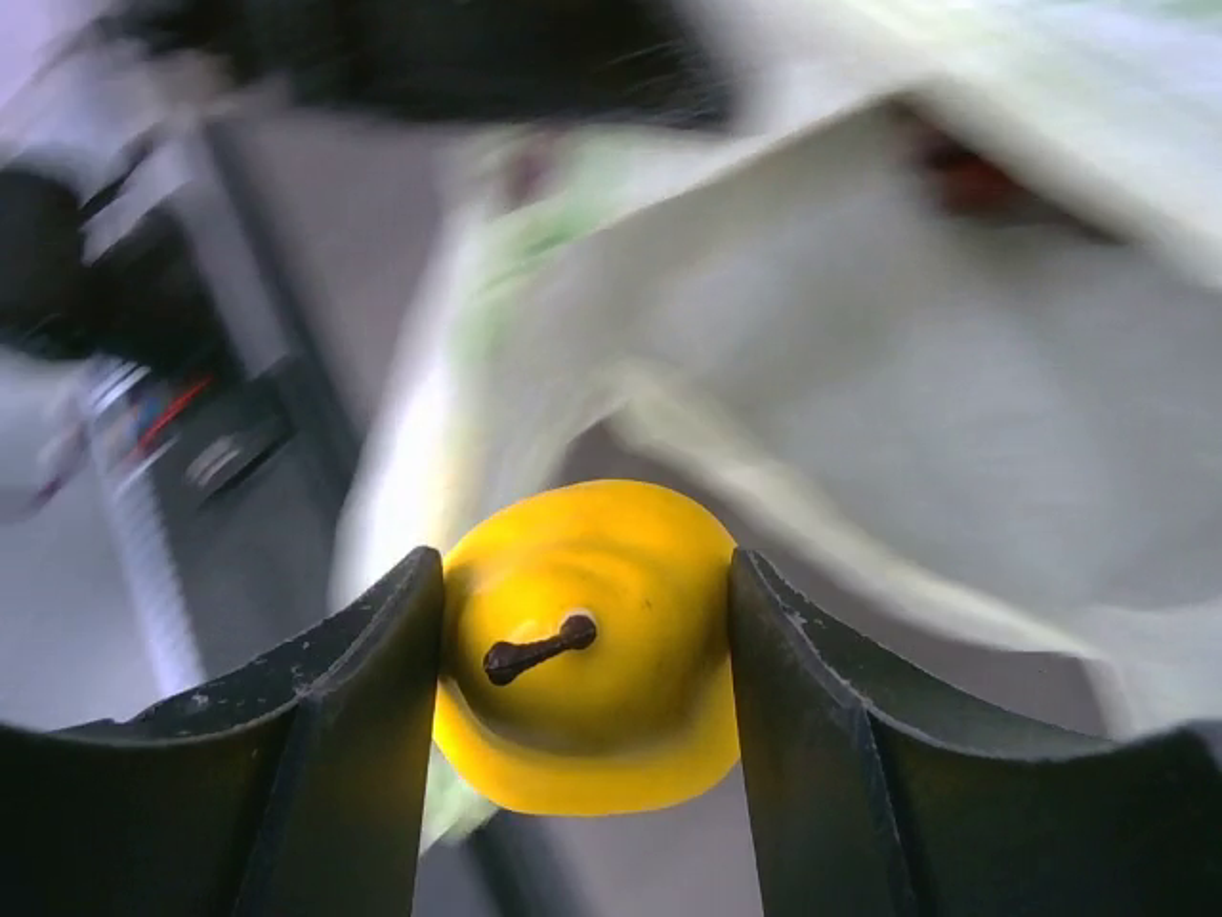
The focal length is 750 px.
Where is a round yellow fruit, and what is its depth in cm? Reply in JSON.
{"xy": [587, 692], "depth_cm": 11.7}
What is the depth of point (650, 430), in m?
0.321
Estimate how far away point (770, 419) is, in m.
0.300
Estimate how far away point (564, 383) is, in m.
0.343
